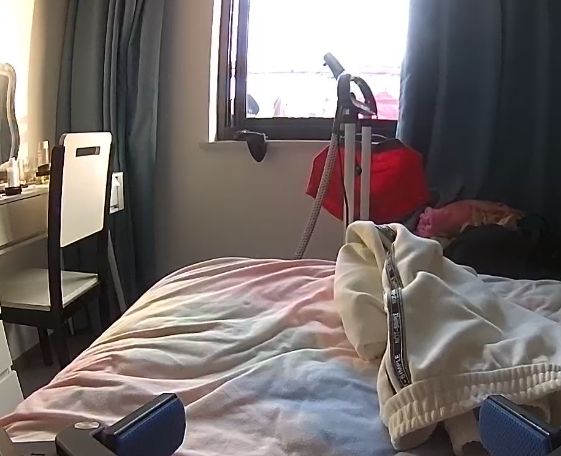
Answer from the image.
Checking: how far is pixel (297, 330) from the bed at (220, 351) in m? Roughly is fine.

I get 0.12m.

Could you estimate how far the bed at (220, 351) is from the camera in m? Roughly is fine.

0.54m or so.

Range to pixel (315, 366) in m? Roughly is fine.

Roughly 0.52m.

How much further away from here is pixel (85, 88) than pixel (297, 330) in m? Roughly is fine.

By about 1.27m.

